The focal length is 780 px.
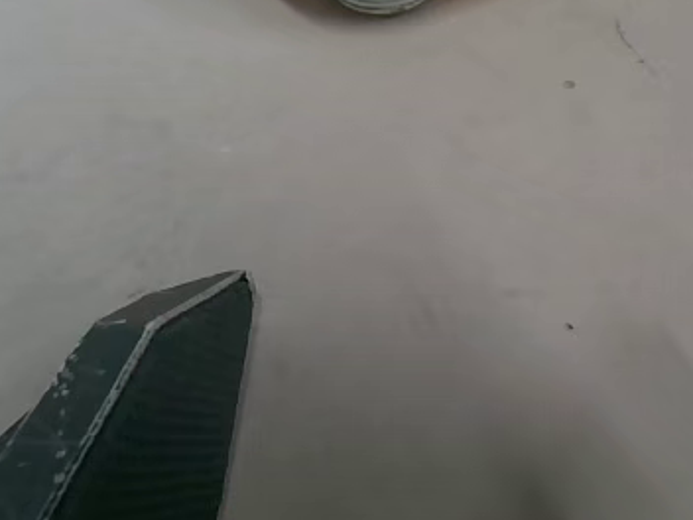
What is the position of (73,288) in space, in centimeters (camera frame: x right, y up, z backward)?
(-3.8, -0.4, -11.7)

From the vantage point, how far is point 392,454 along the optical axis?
0.100 m

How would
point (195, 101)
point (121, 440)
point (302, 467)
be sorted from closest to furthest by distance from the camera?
point (121, 440) < point (302, 467) < point (195, 101)

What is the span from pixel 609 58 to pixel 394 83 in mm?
48

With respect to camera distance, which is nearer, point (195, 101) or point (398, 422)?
point (398, 422)

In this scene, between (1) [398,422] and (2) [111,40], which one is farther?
(2) [111,40]

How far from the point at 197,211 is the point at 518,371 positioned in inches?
2.21

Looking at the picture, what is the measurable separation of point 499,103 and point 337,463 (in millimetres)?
80

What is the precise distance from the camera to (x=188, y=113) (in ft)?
0.471

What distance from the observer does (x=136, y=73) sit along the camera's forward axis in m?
0.151

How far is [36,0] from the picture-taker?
16.8 centimetres

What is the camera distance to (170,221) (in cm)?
12.6

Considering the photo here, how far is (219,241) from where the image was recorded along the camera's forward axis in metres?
0.123

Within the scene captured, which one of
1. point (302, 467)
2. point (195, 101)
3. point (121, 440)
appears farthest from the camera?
point (195, 101)

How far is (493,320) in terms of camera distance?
11.3 cm

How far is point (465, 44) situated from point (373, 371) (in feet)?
0.274

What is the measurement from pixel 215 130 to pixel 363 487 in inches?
2.81

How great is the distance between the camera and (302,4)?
17.0cm

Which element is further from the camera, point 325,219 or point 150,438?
point 325,219

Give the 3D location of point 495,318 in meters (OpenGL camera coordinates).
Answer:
(0.022, -0.009, -0.114)

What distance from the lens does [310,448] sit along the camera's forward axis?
0.329 ft

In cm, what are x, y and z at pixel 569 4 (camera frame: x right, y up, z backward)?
(5.1, 5.9, -17.4)
